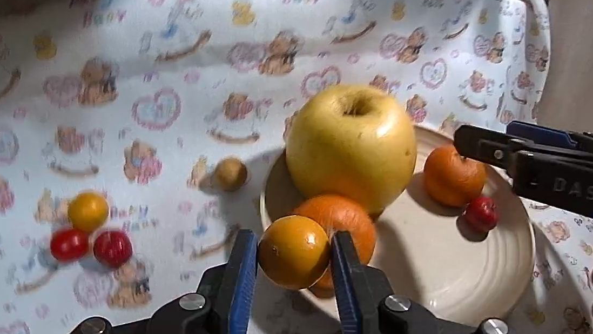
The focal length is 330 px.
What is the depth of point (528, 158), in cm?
11.6
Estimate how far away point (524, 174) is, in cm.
11.8
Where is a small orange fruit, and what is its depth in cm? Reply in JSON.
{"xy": [455, 179], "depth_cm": 21.7}
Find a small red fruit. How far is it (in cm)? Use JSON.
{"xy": [482, 213], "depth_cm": 20.5}
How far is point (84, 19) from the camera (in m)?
0.161
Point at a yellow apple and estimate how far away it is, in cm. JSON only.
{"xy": [350, 142], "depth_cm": 17.9}
